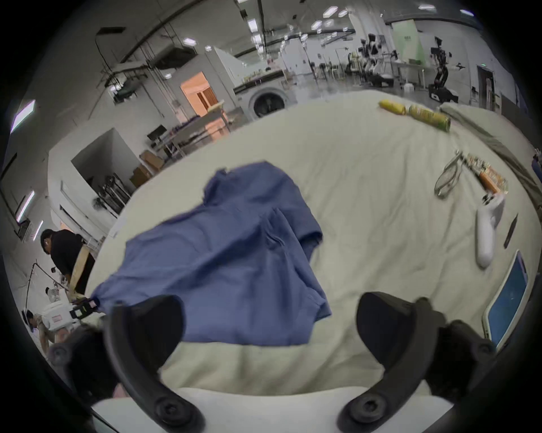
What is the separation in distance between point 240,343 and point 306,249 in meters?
0.158

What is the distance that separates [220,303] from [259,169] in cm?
29.4

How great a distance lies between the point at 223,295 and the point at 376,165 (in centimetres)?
35.7

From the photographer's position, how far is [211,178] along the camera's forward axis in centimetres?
37.4

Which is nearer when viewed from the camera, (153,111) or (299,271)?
(299,271)

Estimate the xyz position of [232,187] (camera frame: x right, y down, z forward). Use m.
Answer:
(-0.091, -0.069, 0.366)

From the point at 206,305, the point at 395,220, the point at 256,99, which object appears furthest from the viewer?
the point at 256,99

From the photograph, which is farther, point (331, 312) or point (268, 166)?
point (268, 166)

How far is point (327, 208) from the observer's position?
0.248m

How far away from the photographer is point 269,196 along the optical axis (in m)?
0.305

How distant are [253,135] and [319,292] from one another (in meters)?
0.644

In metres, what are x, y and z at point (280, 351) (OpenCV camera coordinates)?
(0.011, 0.157, 0.144)

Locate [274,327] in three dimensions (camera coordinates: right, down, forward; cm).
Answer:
(0.4, 12.9, 15.9)

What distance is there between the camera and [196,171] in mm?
613

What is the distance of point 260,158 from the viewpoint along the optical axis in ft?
1.454

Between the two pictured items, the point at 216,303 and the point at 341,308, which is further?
the point at 216,303

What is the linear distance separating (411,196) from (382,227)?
8.6cm

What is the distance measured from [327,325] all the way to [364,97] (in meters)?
0.898

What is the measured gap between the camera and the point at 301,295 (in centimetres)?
17.3

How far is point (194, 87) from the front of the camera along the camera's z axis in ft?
15.409

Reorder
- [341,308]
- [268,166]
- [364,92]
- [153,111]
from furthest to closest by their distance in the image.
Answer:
[153,111]
[364,92]
[268,166]
[341,308]

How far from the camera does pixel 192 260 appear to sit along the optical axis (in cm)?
28.4

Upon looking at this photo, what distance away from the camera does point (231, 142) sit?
0.684 meters
